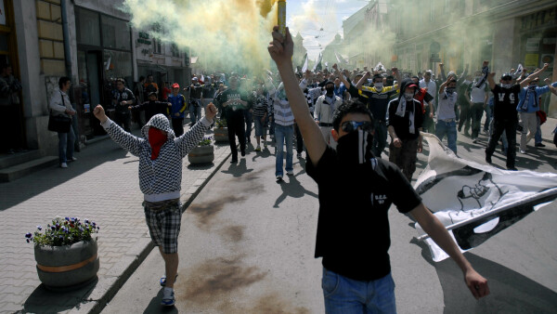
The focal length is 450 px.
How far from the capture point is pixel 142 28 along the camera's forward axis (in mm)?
18469

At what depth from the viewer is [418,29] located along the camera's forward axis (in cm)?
3669

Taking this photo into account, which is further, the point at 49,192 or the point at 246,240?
the point at 49,192

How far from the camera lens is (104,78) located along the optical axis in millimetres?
15281

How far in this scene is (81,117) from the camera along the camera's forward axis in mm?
12828

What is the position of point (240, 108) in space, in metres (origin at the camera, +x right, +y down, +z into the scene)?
(-0.92, -1.20, 10.94)

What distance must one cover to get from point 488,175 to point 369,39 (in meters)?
54.7

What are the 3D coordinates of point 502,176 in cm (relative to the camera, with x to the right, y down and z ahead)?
(238, 21, 472)

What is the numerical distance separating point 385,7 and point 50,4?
4637cm

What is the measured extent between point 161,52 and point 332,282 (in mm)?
23663

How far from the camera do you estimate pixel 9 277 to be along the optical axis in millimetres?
4543

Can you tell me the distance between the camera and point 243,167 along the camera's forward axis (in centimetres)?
1069

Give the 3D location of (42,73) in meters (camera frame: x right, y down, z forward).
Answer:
(-5.73, -2.02, 10.80)

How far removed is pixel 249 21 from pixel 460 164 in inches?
363

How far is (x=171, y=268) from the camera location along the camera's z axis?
4.16 metres

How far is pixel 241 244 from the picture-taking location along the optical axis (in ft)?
18.6

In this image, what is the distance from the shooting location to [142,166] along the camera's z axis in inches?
162

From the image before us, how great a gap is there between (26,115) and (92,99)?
465cm

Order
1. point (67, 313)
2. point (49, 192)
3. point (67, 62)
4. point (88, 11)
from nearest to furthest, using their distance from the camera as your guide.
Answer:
1. point (67, 313)
2. point (49, 192)
3. point (67, 62)
4. point (88, 11)

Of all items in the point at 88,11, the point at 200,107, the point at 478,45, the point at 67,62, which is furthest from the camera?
the point at 478,45

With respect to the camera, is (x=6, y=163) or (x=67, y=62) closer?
(x=6, y=163)

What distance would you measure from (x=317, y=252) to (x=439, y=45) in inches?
1237

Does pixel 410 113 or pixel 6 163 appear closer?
pixel 410 113
